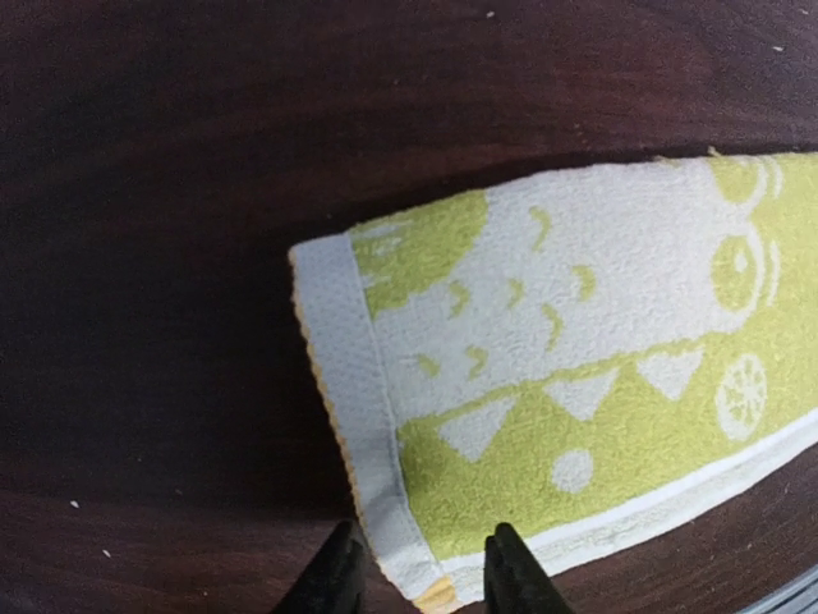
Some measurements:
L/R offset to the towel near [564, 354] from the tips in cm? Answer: right: 3.8 centimetres
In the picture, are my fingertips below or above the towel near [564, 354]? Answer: below
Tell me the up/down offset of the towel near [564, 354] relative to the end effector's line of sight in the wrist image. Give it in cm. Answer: up: 3.1 centimetres
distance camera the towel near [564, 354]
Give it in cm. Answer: approximately 11.3 centimetres
